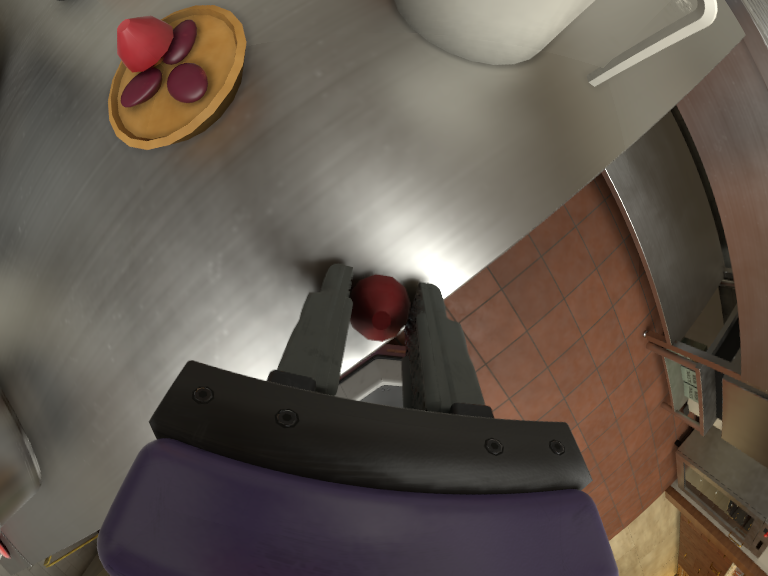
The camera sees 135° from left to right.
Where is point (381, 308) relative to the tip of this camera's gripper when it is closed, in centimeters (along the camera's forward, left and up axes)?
(-2.4, -0.1, -0.3)

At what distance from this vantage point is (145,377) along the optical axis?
158mm

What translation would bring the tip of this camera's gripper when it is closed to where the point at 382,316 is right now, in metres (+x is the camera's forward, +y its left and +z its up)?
(-0.025, -0.001, -0.006)

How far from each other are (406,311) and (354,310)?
22 mm

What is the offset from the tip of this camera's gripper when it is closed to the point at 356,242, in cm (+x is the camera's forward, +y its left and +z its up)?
(0.1, 1.1, 2.7)

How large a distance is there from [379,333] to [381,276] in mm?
28

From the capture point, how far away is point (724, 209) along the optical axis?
46.8 cm

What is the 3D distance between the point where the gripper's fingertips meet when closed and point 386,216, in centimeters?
4.0

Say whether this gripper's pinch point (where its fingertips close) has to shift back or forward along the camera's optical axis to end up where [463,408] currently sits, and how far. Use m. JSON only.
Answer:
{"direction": "back", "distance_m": 0.072}

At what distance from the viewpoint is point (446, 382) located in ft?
0.30

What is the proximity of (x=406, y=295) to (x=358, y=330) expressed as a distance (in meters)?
0.03

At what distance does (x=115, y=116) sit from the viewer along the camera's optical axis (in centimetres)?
11.4

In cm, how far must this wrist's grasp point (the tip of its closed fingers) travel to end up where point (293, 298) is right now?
4.3

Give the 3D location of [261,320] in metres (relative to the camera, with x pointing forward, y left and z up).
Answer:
(0.157, 0.062, -0.017)

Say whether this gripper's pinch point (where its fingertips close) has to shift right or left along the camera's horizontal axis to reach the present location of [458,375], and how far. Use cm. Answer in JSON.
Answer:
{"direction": "right", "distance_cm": 2.4}

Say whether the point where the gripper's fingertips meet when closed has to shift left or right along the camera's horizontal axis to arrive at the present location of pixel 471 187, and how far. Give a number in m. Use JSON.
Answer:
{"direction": "right", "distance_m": 0.046}

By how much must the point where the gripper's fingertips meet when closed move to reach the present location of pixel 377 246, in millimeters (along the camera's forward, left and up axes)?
(2, 1, 25)

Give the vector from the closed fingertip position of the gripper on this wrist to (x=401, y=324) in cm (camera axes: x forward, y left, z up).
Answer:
(-1.5, -0.9, -1.0)

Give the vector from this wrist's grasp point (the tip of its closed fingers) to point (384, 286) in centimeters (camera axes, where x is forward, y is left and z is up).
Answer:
(-1.5, -0.2, 0.6)

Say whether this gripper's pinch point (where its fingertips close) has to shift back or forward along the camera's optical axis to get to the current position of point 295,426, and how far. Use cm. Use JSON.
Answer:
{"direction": "back", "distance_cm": 9.8}
